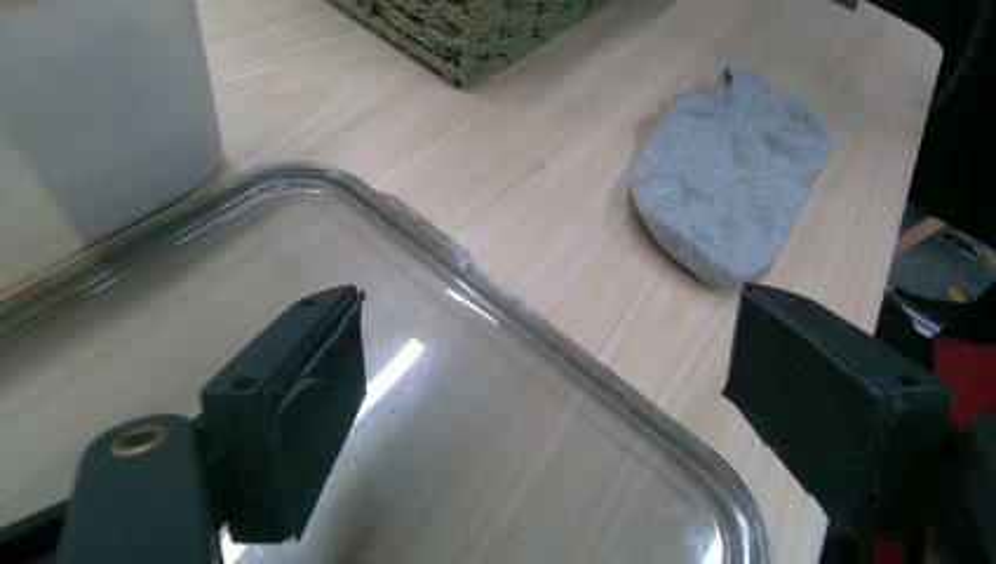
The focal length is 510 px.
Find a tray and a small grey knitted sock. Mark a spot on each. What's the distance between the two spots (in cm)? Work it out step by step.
Tray: at (513, 464), depth ≈ 14.3 cm
Small grey knitted sock: at (738, 146), depth ≈ 24.5 cm
Gap in the image plane ≈ 16.1 cm
Depth gap = 24.5 - 14.3 = 10.2 cm
Distance = √(gap in the image plane² + depth gap²) = √(16.1² + 10.2²) = 19.1 cm
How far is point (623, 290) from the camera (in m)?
0.189
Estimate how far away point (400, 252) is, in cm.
17.3
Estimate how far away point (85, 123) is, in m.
0.122
